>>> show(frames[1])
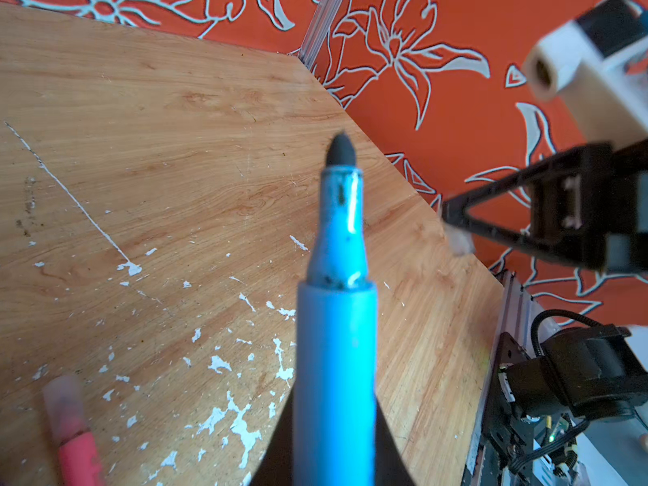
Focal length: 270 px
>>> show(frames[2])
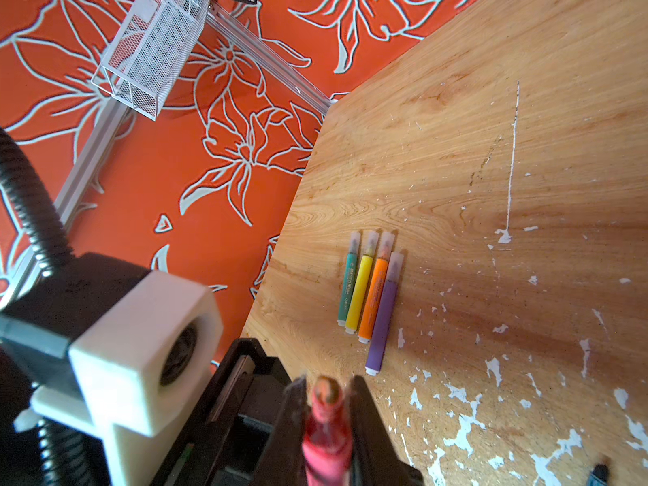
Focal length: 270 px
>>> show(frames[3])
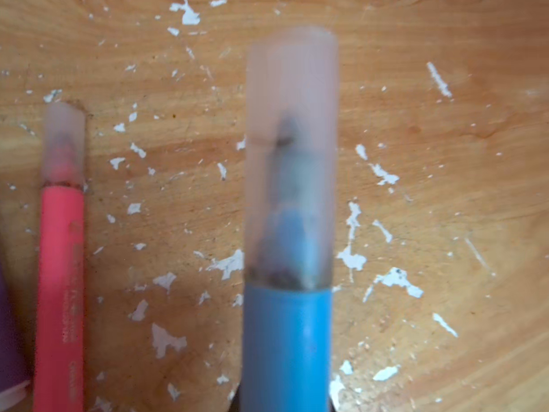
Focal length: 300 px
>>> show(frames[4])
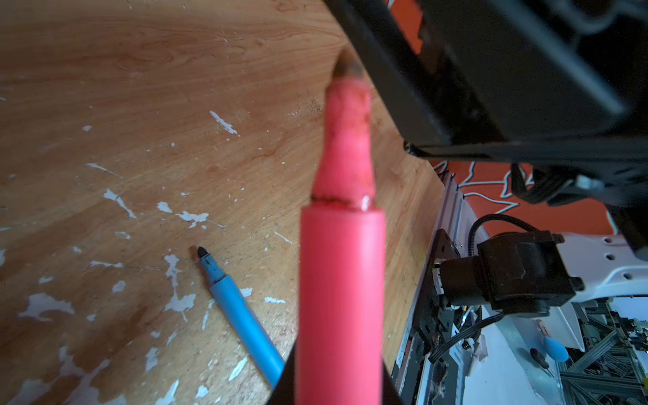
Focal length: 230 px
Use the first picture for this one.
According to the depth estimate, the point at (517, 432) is 35.3cm from the camera.
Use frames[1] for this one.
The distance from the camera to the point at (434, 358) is 36.0cm.
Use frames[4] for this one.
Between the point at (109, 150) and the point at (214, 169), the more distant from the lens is the point at (214, 169).
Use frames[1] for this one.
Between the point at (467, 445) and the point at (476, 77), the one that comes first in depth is the point at (467, 445).
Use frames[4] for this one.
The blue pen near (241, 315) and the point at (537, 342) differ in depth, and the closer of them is the blue pen near (241, 315).
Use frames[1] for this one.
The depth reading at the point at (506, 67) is 51.4cm.
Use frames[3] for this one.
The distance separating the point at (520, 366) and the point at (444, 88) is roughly 17.8cm.
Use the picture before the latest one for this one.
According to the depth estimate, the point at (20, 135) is 13.8cm from the camera.
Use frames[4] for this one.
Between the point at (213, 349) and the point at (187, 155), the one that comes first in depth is the point at (213, 349).
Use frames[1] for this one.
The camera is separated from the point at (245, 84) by 48.8cm.
